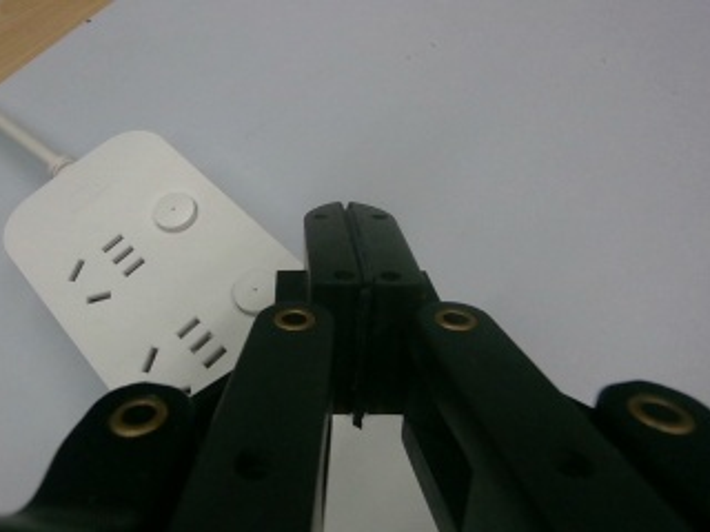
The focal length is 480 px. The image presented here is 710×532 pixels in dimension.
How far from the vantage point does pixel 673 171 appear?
8.02 inches

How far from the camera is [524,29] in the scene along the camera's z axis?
0.241 metres

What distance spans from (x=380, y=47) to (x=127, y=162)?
0.135m

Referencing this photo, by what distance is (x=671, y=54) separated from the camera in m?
0.233

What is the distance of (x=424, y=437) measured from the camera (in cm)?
7.8

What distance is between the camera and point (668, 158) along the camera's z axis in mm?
207

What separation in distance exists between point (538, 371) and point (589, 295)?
0.126 meters

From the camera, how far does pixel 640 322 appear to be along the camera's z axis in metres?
0.176

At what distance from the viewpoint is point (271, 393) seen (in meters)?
0.060

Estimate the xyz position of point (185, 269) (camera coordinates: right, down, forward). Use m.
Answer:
(-0.054, 0.001, 0.149)

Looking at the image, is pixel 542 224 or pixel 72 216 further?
pixel 542 224

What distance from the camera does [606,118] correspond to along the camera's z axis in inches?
8.50

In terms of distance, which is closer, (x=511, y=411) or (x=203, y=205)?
(x=511, y=411)

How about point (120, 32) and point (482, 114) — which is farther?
point (120, 32)

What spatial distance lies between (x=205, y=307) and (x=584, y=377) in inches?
4.97

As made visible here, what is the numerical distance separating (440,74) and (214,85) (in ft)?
0.350

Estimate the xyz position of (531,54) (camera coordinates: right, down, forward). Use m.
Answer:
(0.082, -0.099, 0.233)
